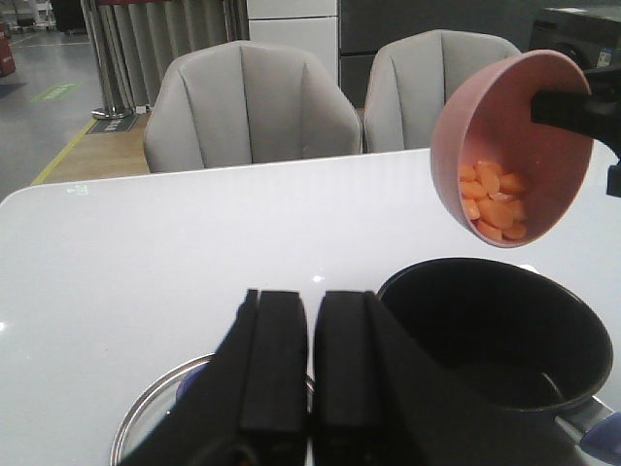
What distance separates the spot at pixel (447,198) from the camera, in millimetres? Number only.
327
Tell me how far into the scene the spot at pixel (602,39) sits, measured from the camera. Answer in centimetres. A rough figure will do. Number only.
182
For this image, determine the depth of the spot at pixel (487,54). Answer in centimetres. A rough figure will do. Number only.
117
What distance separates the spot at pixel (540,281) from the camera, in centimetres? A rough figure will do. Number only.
41
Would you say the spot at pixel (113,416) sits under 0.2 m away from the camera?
No
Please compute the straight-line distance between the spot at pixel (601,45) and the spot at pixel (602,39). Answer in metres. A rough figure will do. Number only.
0.02
